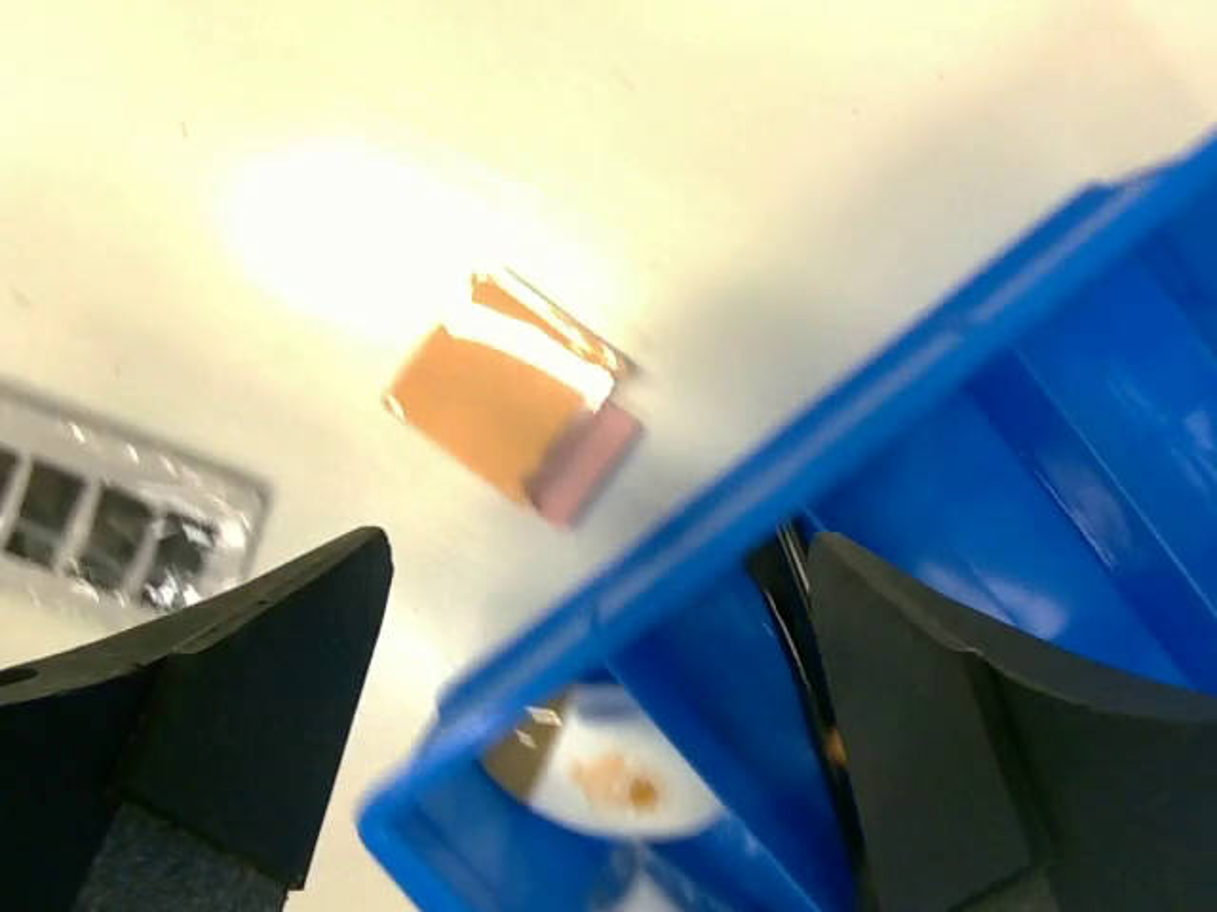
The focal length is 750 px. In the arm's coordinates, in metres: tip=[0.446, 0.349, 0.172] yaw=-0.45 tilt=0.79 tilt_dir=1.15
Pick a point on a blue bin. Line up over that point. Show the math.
Blue bin: pixel (1020, 455)
Where the gripper would land: (625, 466)
Gap right in the picture ≈ 0.156 m
Gap up in the picture ≈ 0.006 m
Picture right, in the arm's axes = (cos(yaw), sin(yaw)) = (cos(-0.45), sin(-0.45)) = (0.900, -0.435)
Picture up, in the arm's axes = (-sin(yaw), cos(yaw)) = (0.435, 0.900)
Move = gap right * picture right + gap up * picture up = 0.156 * (0.900, -0.435) + 0.006 * (0.435, 0.900) = (0.143, -0.062) m
New position = tip + move = (0.446, 0.349) + (0.143, -0.062) = (0.589, 0.287) m
Distance to move = sqrt(0.143^2 + (-0.062)^2) = 0.156 m
Lined up already (within 0.02 m)? 0.156 >= 0.02, so no
